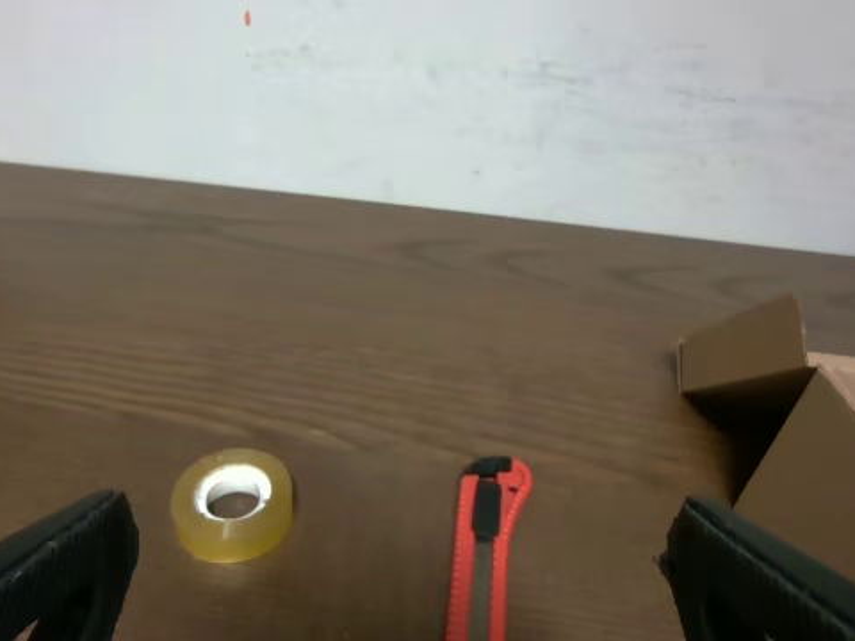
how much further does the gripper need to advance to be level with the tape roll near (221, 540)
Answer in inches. 4.7
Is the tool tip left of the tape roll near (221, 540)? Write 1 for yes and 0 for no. 0
